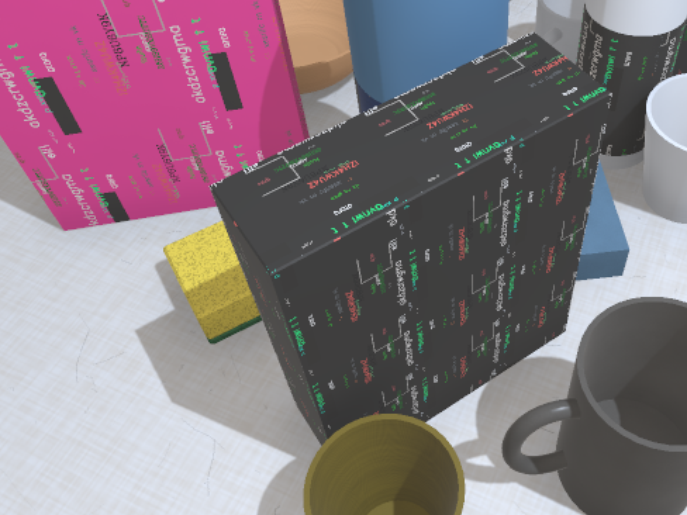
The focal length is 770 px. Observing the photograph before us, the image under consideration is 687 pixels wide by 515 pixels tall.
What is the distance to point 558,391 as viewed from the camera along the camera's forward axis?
46.9 cm

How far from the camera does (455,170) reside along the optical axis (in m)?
0.31

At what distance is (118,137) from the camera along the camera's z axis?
0.53m

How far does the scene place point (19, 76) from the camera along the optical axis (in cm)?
48.8

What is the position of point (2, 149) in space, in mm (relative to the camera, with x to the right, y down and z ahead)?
(-276, -88, 665)

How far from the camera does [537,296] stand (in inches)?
17.00

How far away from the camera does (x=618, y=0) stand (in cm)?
46.1

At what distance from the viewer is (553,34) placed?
1.869 feet

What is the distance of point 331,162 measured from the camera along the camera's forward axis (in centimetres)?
32.4

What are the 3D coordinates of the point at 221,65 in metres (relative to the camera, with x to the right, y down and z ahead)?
(-0.076, -0.121, 0.495)

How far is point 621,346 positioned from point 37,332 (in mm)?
384

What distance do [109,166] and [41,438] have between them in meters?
0.18

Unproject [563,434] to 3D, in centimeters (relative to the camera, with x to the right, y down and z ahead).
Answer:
(11.9, 9.6, 40.5)

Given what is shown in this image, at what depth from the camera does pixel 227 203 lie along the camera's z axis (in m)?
0.32
